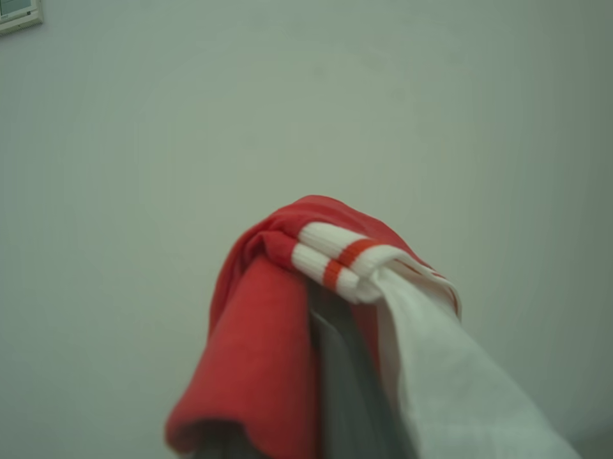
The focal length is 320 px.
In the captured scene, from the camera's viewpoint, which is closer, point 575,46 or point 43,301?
point 575,46

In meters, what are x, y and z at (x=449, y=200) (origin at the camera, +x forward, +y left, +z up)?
(0.497, -0.230, 0.047)

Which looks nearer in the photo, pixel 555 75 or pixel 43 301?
pixel 555 75

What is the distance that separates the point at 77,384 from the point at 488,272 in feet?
2.50

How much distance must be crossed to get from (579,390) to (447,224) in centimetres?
36.6

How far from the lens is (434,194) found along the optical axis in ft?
1.64

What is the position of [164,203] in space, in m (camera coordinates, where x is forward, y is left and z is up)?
(0.541, 0.239, 0.043)

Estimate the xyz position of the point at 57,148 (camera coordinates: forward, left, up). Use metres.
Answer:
(0.551, 0.427, 0.139)

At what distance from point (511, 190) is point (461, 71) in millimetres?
200

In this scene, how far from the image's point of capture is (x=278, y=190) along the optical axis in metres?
0.52

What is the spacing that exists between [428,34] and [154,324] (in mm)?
658

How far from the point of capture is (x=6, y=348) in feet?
1.87

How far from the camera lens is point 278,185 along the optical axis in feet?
1.71

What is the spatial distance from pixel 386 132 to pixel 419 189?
0.342 ft

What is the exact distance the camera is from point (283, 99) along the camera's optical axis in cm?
51.0

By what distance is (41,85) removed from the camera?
1.710 ft

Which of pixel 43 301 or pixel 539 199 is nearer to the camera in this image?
pixel 539 199

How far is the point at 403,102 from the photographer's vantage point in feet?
1.61

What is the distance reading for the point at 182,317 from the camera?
549mm

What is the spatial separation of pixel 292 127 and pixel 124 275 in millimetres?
388

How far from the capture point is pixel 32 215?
561mm
